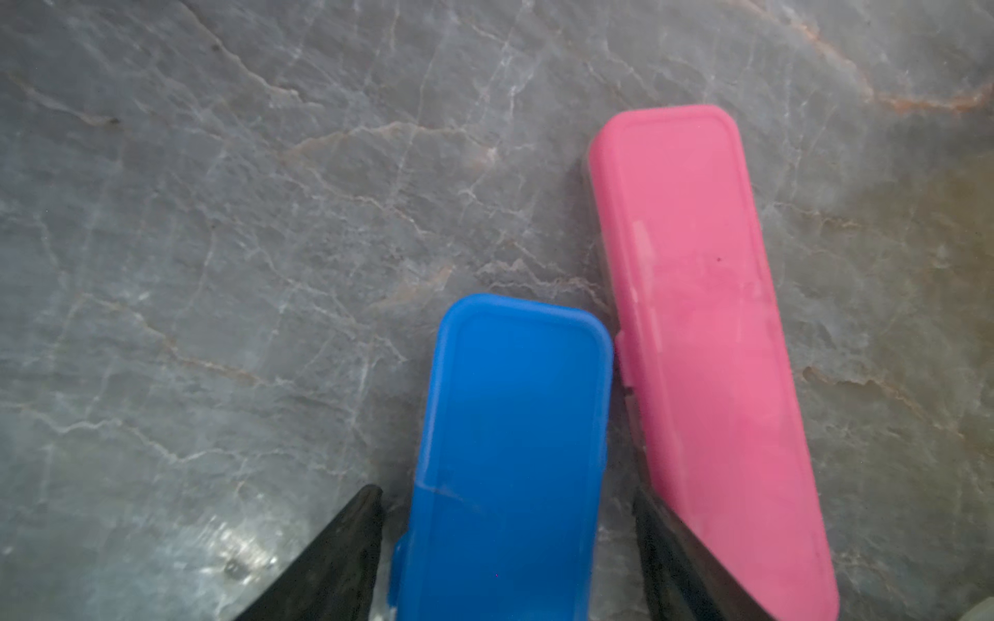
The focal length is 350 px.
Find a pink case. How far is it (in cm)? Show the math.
Location: (699, 341)
Edges: (630, 387), (786, 354)
Size in pixels = sqrt((786 - 630)^2 + (387 - 354)^2) = 159 px
True size: about 4.7 cm
Depth = focal length * true size / size in pixels = 350 * 4.7 / 159 = 10.3 cm
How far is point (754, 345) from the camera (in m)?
0.100
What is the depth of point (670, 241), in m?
0.100
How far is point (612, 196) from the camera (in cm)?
9.9
